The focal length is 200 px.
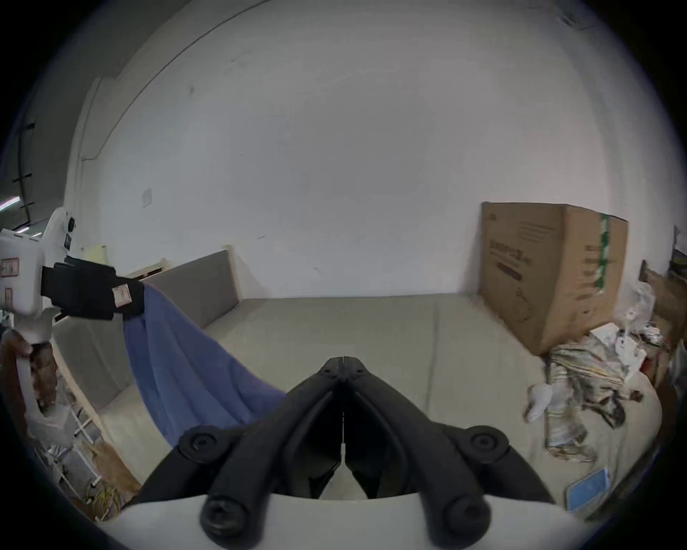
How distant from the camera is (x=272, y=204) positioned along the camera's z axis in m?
1.084

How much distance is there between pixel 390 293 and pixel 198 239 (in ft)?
4.641

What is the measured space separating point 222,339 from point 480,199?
1.444m

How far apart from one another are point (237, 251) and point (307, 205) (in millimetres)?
578

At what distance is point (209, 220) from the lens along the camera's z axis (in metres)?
1.194

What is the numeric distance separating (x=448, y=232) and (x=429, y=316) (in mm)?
457

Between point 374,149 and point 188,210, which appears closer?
point 374,149

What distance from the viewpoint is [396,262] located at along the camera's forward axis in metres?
1.052

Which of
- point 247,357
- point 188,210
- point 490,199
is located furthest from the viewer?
point 188,210

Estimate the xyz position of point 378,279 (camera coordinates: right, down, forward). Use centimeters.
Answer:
(19.1, 2.5, 109.9)

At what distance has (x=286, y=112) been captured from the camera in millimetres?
900

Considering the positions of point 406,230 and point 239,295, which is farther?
point 239,295

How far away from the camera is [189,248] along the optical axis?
130.7 cm

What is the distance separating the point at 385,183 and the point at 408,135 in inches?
11.56

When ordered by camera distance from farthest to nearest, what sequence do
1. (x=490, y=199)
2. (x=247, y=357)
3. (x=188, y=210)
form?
1. (x=188, y=210)
2. (x=490, y=199)
3. (x=247, y=357)

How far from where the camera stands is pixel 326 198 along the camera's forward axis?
3.352 feet

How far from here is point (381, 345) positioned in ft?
2.238

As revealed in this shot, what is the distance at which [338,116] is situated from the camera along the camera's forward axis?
34.18 inches

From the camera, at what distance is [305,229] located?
1.091 m

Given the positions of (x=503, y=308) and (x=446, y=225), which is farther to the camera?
(x=446, y=225)

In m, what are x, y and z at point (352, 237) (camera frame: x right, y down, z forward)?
(0.047, -0.199, 1.058)

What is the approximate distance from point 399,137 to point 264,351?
115.7 cm

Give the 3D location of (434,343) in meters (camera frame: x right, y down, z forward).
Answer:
(0.321, 0.240, 0.641)
